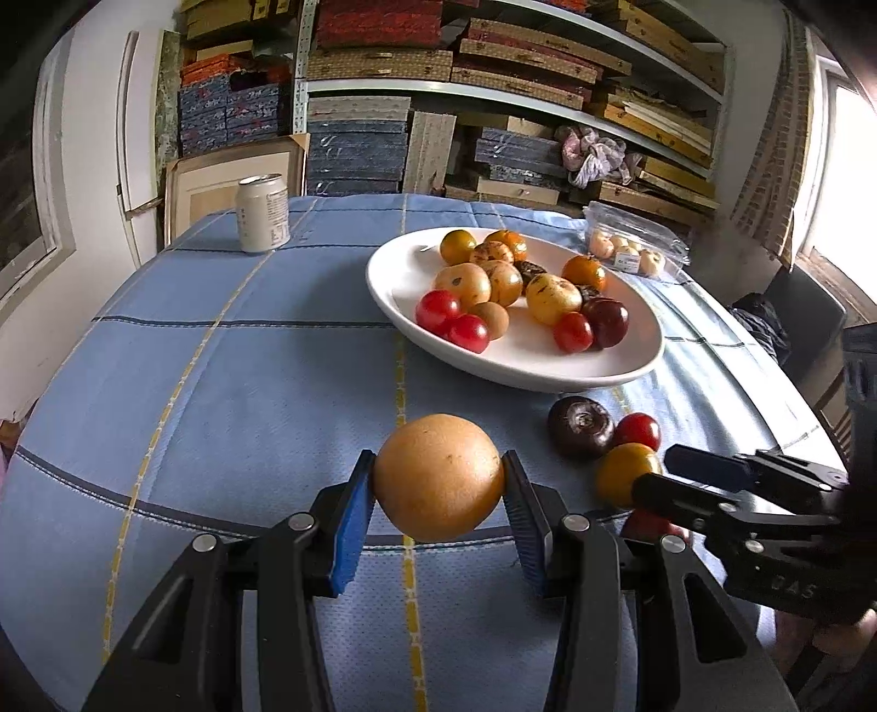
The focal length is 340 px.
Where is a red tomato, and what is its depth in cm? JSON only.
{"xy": [574, 334], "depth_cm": 23.0}
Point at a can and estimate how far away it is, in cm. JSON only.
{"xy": [263, 208], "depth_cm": 30.4}
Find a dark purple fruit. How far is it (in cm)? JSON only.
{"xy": [580, 424], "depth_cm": 17.7}
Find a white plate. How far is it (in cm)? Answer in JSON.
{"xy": [537, 357], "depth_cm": 23.7}
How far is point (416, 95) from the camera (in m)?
0.985
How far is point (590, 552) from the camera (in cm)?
6.5
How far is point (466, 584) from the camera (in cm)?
12.7
